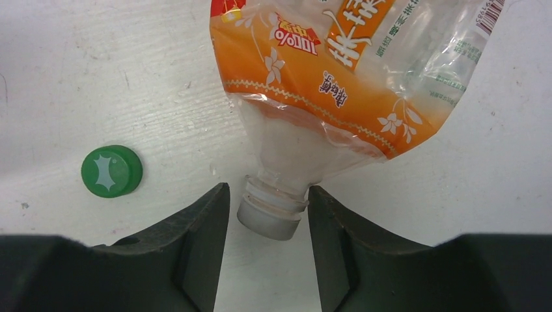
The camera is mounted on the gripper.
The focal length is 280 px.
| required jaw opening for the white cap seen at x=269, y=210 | 3.0 cm |
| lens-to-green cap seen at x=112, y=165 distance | 15.5 cm |
